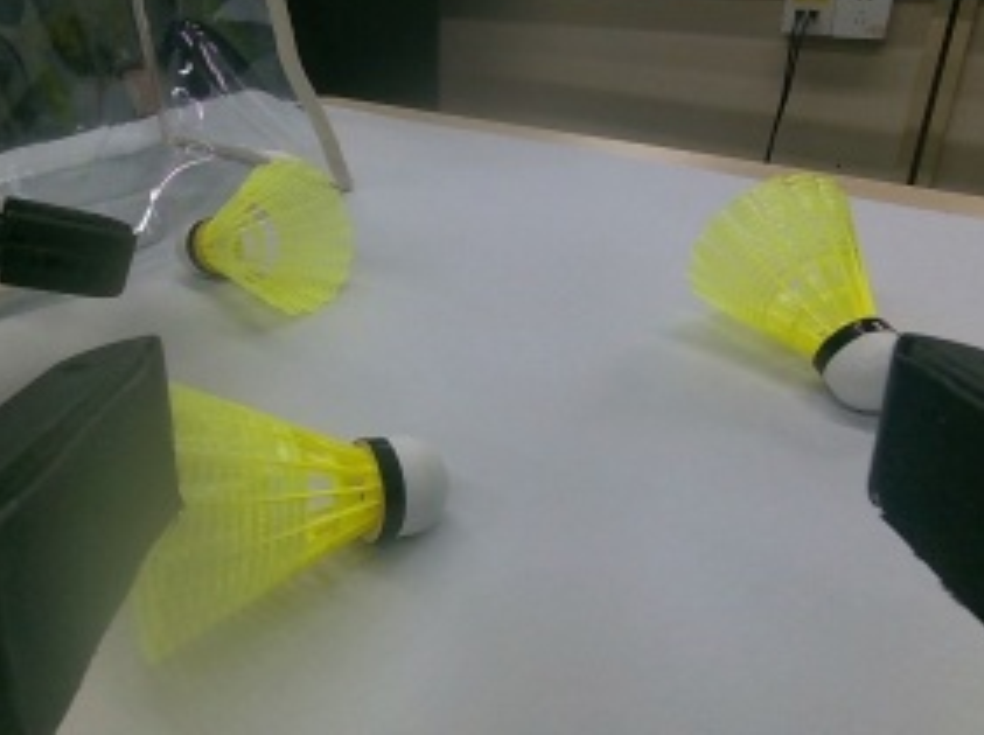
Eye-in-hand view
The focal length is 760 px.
<question>For a 91 mm opening, is the yellow shuttlecock at [271, 243] narrow enough?
1: Yes
2: No</question>
<answer>1</answer>
<question>What's the distance from my viewpoint to the yellow shuttlecock at [271, 243]?
1: 667 mm
2: 320 mm
3: 1394 mm
4: 2909 mm</question>
<answer>2</answer>
